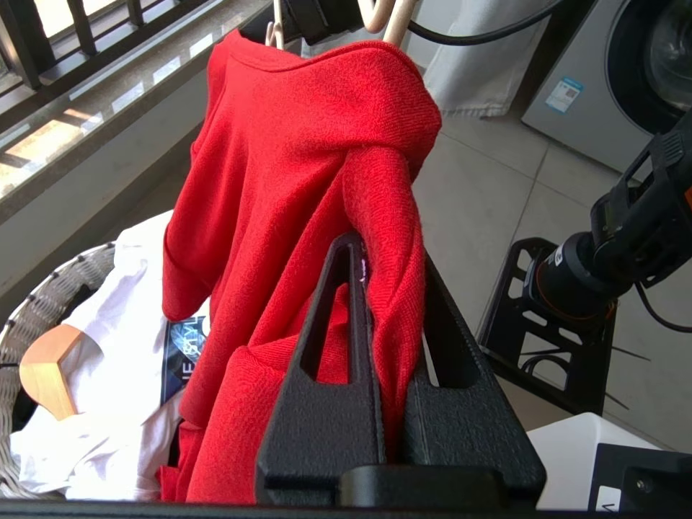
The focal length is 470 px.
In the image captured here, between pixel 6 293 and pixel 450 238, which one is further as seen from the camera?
pixel 450 238

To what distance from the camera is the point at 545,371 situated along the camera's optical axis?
0.585 meters

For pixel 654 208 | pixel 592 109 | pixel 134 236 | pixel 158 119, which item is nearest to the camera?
pixel 654 208

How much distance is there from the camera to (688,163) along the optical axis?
0.388 metres

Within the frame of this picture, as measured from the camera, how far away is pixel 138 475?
0.531 m

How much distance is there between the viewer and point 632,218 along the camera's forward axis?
0.445 meters

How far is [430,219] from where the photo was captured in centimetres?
130.1

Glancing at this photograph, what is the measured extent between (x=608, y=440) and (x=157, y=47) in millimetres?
1083

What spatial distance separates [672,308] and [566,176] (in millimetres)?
499

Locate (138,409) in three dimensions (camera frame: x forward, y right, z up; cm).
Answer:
(56.5, -25.4, -18.4)

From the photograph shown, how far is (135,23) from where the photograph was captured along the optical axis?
0.944 m

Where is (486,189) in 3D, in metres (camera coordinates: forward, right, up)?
(1.408, 0.417, 0.206)

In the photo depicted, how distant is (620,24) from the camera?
124.8 cm

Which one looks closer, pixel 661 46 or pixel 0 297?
pixel 0 297

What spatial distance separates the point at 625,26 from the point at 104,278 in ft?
4.546

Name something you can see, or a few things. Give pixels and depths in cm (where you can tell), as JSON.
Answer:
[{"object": "garment", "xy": [290, 145]}, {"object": "wooden hanger", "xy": [49, 367]}, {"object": "washing machine", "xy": [628, 65], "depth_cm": 131.5}, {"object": "white T-shirt", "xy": [117, 347], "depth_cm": 61.6}]

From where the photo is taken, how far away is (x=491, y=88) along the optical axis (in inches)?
32.33

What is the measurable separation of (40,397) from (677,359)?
1359 millimetres
